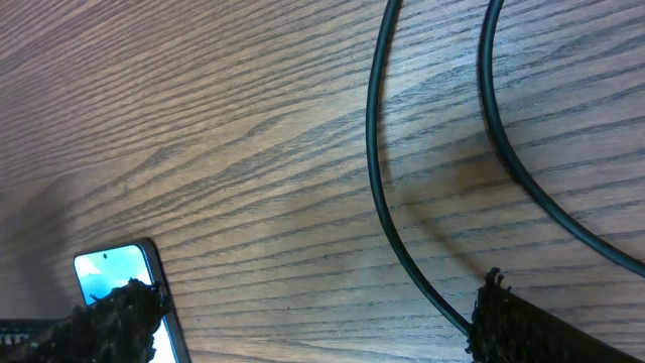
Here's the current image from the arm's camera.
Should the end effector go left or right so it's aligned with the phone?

left

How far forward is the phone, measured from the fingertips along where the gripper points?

approximately 98 mm

